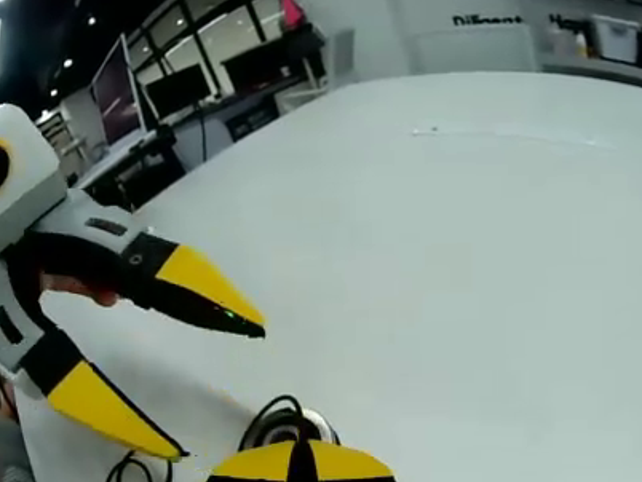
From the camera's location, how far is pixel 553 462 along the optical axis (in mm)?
94

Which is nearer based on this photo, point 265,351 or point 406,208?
point 265,351

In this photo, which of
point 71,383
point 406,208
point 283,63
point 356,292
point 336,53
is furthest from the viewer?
point 283,63

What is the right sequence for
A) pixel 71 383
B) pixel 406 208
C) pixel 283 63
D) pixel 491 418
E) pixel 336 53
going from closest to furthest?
1. pixel 71 383
2. pixel 491 418
3. pixel 406 208
4. pixel 336 53
5. pixel 283 63

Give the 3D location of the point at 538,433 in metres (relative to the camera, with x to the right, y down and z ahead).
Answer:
(0.099, 0.081, 0.108)

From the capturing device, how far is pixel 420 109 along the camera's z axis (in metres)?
0.571

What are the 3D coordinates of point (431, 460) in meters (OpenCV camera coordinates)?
(0.050, 0.092, 0.117)

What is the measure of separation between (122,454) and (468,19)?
2629mm

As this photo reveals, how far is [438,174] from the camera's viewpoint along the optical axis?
332 mm

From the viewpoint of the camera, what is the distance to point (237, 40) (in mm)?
3416

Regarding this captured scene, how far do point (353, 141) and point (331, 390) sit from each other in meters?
0.410

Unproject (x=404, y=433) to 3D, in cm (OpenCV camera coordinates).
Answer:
(3.9, 8.6, 13.2)

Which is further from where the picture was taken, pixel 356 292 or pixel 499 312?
pixel 356 292

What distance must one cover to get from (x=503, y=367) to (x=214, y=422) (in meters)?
0.158

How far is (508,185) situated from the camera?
0.917 feet

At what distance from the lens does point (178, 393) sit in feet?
0.612

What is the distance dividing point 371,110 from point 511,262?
0.525 m

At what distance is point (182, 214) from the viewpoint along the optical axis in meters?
0.459

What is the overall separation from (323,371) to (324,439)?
2.12 inches

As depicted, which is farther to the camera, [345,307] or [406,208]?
[406,208]

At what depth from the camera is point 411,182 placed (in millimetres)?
332

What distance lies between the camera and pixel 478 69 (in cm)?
94.8
